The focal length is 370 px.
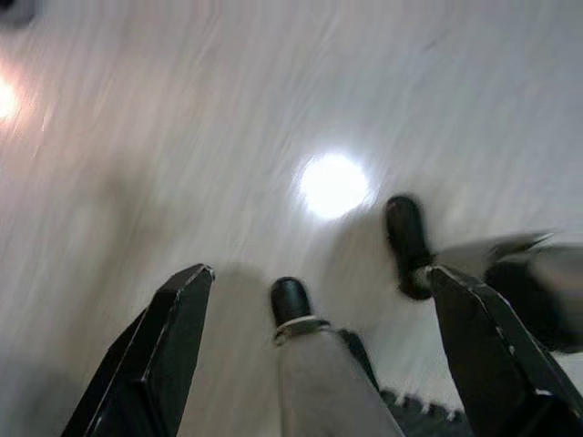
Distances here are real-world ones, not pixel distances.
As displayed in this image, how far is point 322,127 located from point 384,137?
11.5 cm

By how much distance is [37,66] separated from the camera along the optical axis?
24.61 inches

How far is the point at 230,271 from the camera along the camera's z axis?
662mm

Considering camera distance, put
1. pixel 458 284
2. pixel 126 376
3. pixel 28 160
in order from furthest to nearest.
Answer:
pixel 28 160
pixel 458 284
pixel 126 376

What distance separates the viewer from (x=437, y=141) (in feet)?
2.201

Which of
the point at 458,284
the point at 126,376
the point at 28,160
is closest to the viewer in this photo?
the point at 126,376

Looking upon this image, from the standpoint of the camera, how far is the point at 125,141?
0.633 m

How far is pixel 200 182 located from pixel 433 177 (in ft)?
1.362

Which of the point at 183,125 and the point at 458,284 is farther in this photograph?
the point at 183,125

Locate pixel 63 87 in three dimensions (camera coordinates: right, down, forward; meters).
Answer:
(-0.393, -0.221, 0.628)

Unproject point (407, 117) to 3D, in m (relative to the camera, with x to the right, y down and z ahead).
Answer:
(0.205, -0.179, 0.666)

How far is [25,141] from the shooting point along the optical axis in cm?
62.7

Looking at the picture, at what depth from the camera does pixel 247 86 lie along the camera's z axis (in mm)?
641

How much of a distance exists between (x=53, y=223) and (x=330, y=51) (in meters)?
0.565

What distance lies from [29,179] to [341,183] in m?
0.536

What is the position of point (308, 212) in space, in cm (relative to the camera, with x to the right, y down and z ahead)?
(2.6, -0.8, 66.0)

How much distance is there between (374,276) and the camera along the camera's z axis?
673 millimetres

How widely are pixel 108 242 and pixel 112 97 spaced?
9.79 inches

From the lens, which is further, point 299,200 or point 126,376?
point 299,200

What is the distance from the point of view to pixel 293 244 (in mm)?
661

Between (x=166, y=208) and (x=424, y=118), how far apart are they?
486 mm

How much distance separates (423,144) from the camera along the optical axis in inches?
26.35
